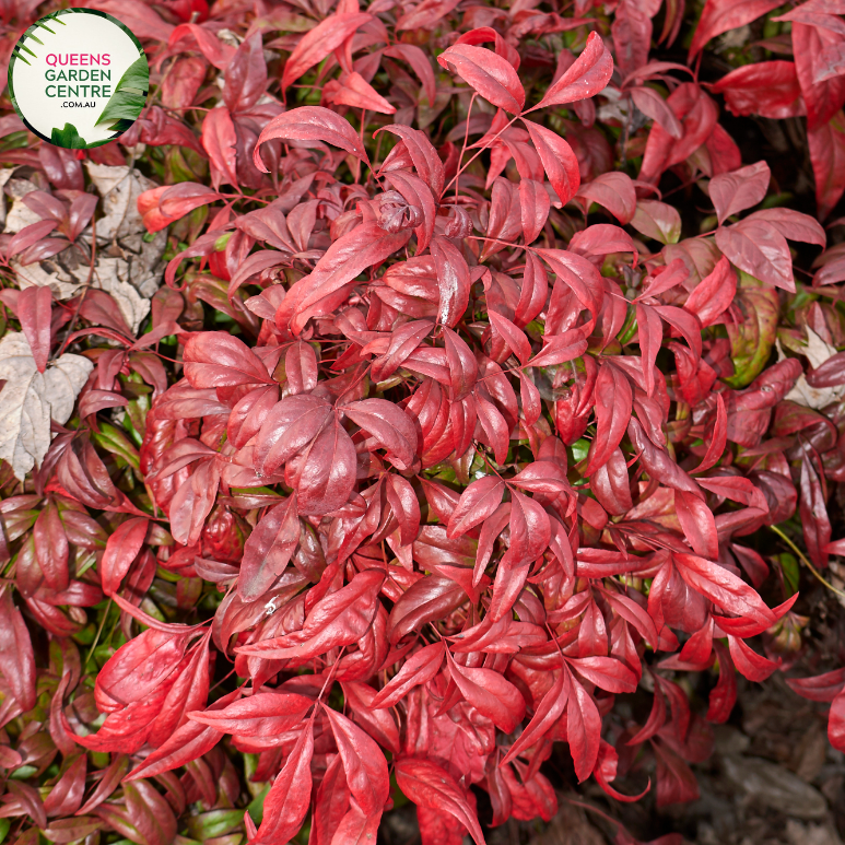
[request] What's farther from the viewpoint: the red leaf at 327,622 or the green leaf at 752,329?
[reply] the green leaf
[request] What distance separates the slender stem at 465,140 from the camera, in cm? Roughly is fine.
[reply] 43 centimetres
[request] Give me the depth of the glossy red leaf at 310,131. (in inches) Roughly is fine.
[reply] 15 inches
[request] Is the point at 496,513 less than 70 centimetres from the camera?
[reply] yes
